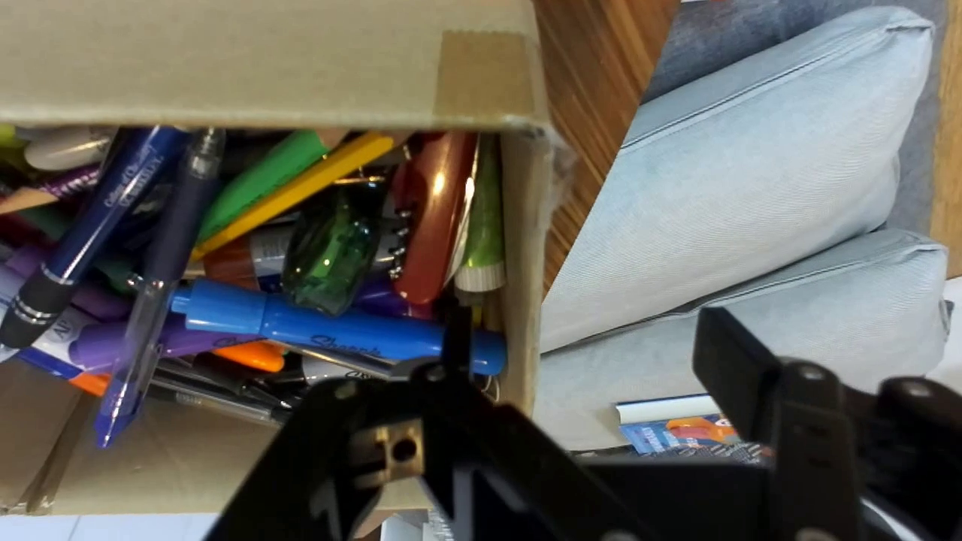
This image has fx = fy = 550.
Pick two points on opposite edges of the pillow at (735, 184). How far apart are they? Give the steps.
Physical size ≈ 26.4 cm
Opposite edges: (694, 81), (770, 270)
Size in pixels = √((770 − 694)² + (270 − 81)²) = 204 px
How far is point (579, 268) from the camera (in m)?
0.695
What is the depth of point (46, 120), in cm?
10.0
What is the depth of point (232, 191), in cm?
16.4
